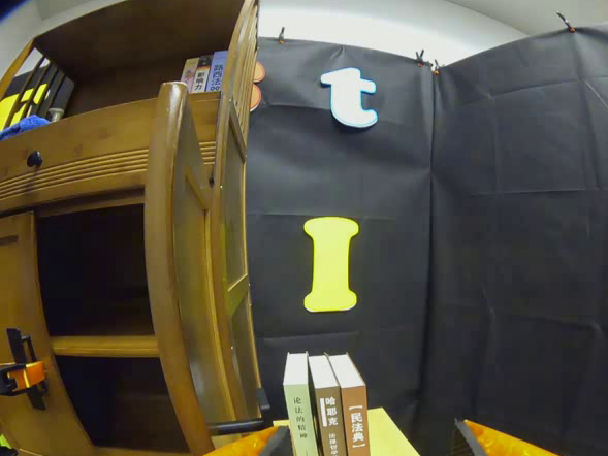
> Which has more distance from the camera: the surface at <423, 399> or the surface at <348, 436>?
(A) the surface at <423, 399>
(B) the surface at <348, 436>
A
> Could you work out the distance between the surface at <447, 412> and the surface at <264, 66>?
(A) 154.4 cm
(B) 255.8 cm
A
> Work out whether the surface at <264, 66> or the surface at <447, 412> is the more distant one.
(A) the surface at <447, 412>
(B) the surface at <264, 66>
B
